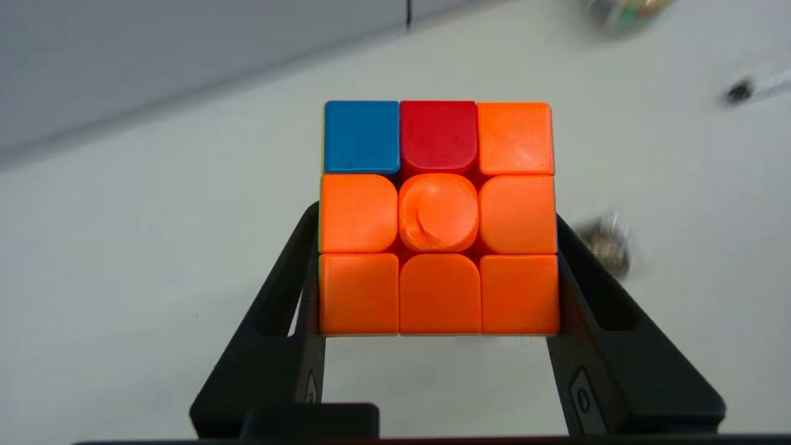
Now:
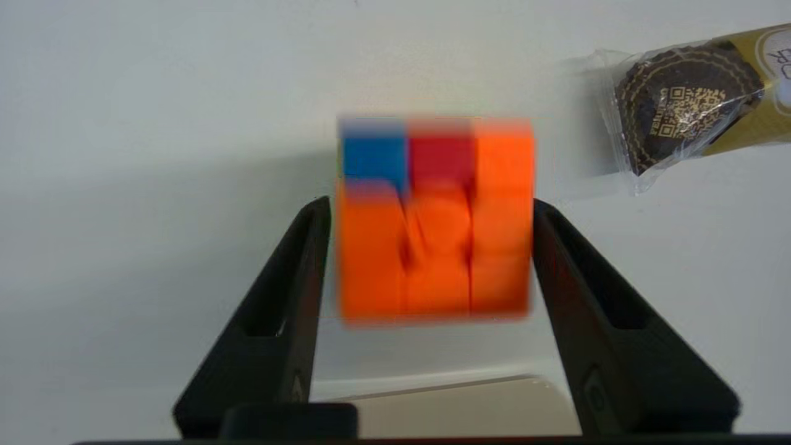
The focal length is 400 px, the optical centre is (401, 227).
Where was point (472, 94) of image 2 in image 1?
hidden
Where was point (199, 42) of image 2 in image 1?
[240, 297]
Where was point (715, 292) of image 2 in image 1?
hidden
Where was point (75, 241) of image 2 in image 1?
[172, 422]
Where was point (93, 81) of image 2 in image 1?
[187, 328]
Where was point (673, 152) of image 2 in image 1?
hidden
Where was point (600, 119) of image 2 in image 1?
hidden
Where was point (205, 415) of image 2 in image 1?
on the gripper
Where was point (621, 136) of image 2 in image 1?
hidden
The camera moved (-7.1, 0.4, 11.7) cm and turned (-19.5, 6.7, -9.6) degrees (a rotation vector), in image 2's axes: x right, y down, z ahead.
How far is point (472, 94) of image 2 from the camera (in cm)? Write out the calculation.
In image 1: hidden, so can't triangulate
Estimated depth ~ 16.7 cm
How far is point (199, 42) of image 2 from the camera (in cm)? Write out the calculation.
In image 1: (240, 297)
Lens distortion: small
With the camera's turn undone = (240, 297) rotated by (19.5, -6.7, 9.6) degrees = (182, 126)
Shift in y = 126 - 42 = 84 px
Pixels from centre = 126 - 227 = -101 px
Depth = (focal length * move down - pixels from centre * move ahead) / shift = (400 * 0.4 - (-101) * 11.7) / 84 = (160 - (-1181.7)) / 84 = 1341.7 / 84 = 16.0 cm
